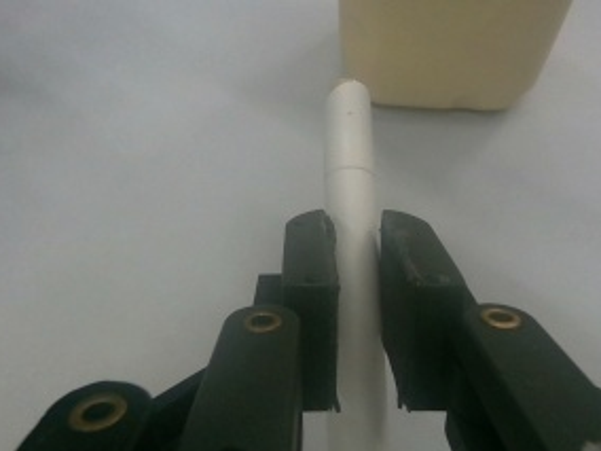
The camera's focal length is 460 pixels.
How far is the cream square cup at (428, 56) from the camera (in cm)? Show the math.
True size ≈ 7.8 cm
Opposite edges: (343, 56), (547, 56)
Size in pixels = 547 − 343 = 204 px
Depth = focal length × true size ÷ size in pixels = 460 × 7.8 ÷ 204 = 17.6 cm
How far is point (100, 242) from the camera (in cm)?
17.6
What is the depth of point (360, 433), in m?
0.082
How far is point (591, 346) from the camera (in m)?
0.147
